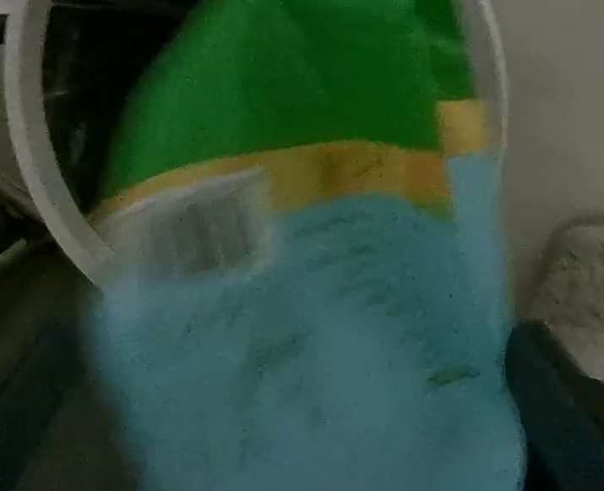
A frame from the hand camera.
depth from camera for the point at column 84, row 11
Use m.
0.238 m

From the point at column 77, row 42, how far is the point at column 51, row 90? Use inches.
1.2 in

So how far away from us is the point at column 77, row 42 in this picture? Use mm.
247 mm

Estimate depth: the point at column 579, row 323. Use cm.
44.5 cm

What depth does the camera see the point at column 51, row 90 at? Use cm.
24.8 cm

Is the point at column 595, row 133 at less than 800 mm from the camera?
yes

